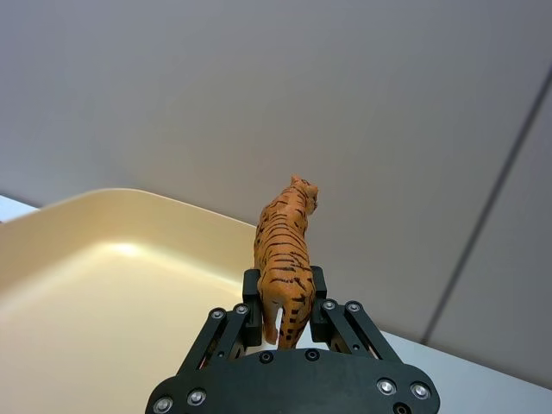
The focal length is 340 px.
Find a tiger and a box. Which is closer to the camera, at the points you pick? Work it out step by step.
Tiger: pixel (286, 250), depth ≈ 16.3 cm
Box: pixel (104, 260), depth ≈ 41.3 cm
Compare the depths: 16.3 < 41.3
Closer: tiger
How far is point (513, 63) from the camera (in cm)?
27.3
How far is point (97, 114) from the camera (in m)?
0.420
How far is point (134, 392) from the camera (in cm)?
28.2
